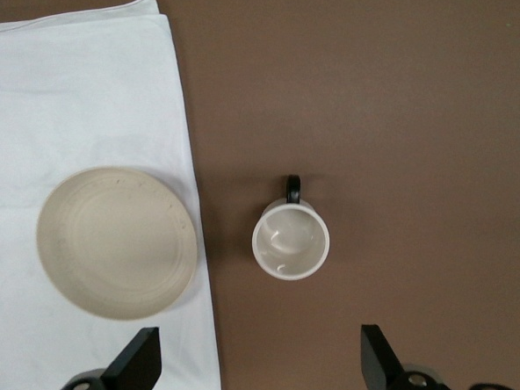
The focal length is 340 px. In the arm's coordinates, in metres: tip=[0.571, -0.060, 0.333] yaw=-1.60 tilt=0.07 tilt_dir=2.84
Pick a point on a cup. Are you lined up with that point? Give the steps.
Cup: at (292, 236)
Where the gripper would land: (277, 207)
Error right in the picture ≈ 0.021 m
Error up in the picture ≈ -0.043 m
Picture right, in the arm's axes = (cos(yaw), sin(yaw)) = (cos(-1.60), sin(-1.60)) = (-0.029, -1.000)
Picture up, in the arm's axes = (-sin(yaw), cos(yaw)) = (1.000, -0.029)
Move = error right × picture right + error up × picture up = 0.021 × (-0.029, -1.000) + (-0.043) × (1.000, -0.029) = (-0.044, -0.020) m
Target = tip + move = (0.571, -0.060) + (-0.044, -0.020) = (0.527, -0.080) m
Distance to move = √((-0.044)² + (-0.020)²) = 0.048 m
Lined up (within 0.02 m)? 0.048 ≥ 0.02, so no
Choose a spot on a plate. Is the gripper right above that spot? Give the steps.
Plate: at (118, 241)
Where the gripper would land: (277, 207)
Error right in the picture ≈ -0.236 m
Error up in the picture ≈ -0.048 m
Picture right, in the arm's axes = (cos(yaw), sin(yaw)) = (cos(-1.60), sin(-1.60)) = (-0.029, -1.000)
Picture up, in the arm's axes = (-sin(yaw), cos(yaw)) = (1.000, -0.029)
Move = error right × picture right + error up × picture up = -0.236 × (-0.029, -1.000) + (-0.048) × (1.000, -0.029) = (-0.041, 0.237) m
Target = tip + move = (0.571, -0.060) + (-0.041, 0.237) = (0.530, 0.177) m
Distance to move = √((-0.041)² + 0.237²) = 0.241 m
Lined up (within 0.02 m)? 0.241 ≥ 0.02, so no
